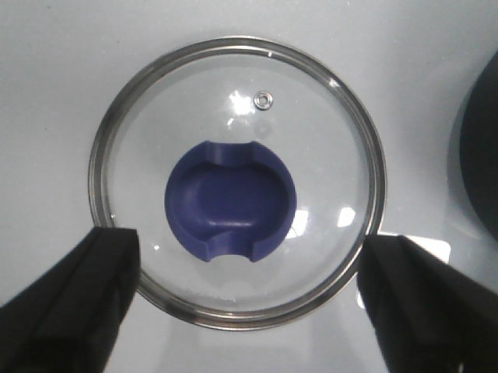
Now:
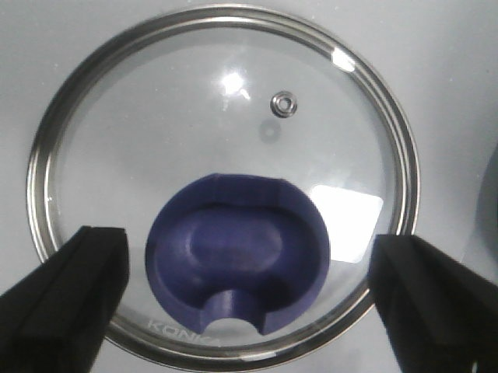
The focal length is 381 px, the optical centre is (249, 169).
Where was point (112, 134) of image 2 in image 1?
[148, 138]
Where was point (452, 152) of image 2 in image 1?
[415, 135]
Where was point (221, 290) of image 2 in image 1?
[221, 232]
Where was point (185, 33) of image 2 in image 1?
[196, 63]
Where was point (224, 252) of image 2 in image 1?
[221, 203]
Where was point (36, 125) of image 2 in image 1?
[98, 136]
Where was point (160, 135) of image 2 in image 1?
[182, 137]
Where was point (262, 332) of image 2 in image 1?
[252, 260]
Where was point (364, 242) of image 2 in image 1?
[351, 216]
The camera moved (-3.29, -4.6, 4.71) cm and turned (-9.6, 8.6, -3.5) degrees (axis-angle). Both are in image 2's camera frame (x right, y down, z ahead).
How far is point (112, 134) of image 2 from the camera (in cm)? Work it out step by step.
In image 1: (148, 138)
Lens distortion: small
Corrected for the turn = (148, 138) rotated by (9.6, -8.6, 3.5) degrees = (84, 60)
Disparity in y = 60 - 134 = -74 px
Pixels from centre = 60 - 169 = -109 px
Depth = (focal length · move down - pixels from centre · move ahead) / disparity = (381 · (-4.6) - (-109) · 4.71) / (-74) = (-1752.6 - (-513.39)) / (-74) = -1239.21 / (-74) = 16.7 cm
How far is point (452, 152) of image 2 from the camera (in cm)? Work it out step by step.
In image 1: (415, 135)
Lens distortion: small
Corrected for the turn = (415, 135) rotated by (9.6, -8.6, 3.5) degrees = (358, 81)
Disparity in x = 358 - 452 = -94 px
Pixels from centre = 358 - 249 = 109 px
Depth = (focal length · move right - pixels from centre · move ahead) / disparity = (381 · (-3.29) - 109 · 4.71) / (-94) = (-1253.49 - 513.39) / (-94) = -1766.88 / (-94) = 18.8 cm
